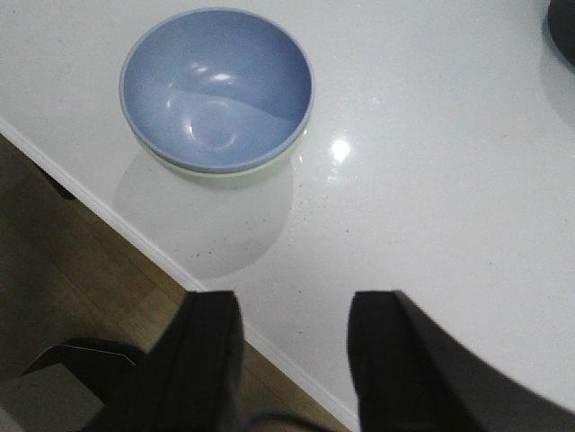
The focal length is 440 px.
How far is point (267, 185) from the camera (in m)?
0.358
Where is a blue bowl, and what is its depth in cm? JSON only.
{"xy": [216, 83], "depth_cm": 36.6}
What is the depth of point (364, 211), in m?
0.352
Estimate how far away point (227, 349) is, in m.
0.088
